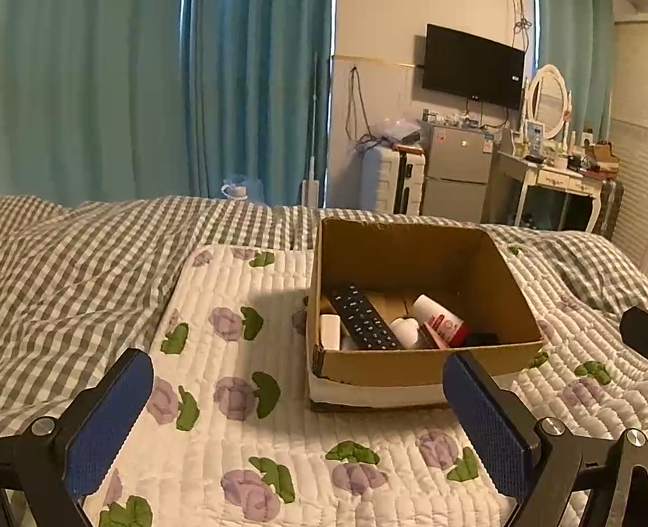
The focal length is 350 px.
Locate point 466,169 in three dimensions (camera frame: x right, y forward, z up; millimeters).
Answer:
(826, 1838, 527)

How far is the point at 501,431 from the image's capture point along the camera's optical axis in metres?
0.072

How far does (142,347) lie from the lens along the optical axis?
300mm

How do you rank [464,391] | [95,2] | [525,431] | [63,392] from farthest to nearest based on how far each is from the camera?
[95,2]
[63,392]
[464,391]
[525,431]

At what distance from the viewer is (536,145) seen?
1822 mm

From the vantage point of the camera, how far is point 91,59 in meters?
0.920

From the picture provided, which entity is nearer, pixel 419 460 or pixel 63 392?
pixel 63 392

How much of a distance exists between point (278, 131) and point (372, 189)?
742 mm

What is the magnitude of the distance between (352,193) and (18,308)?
215.3 cm

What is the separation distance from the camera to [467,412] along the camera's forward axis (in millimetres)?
91

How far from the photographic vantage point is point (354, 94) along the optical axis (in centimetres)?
200.9

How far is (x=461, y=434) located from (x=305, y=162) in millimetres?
2138

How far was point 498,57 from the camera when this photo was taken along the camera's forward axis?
1.798 metres

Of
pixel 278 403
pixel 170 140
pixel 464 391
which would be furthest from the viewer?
pixel 170 140

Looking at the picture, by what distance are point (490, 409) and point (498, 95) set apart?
8.011ft

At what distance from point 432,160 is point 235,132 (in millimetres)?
1256

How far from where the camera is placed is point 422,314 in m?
0.407

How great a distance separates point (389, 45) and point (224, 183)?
4.552 feet

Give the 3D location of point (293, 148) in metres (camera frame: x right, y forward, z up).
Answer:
(-0.194, 2.210, 0.754)

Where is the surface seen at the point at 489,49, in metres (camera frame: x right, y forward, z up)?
(1.106, 1.777, 1.369)

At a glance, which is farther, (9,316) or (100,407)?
(9,316)

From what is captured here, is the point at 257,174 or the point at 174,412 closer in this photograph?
the point at 174,412

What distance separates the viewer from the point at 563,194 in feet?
7.104
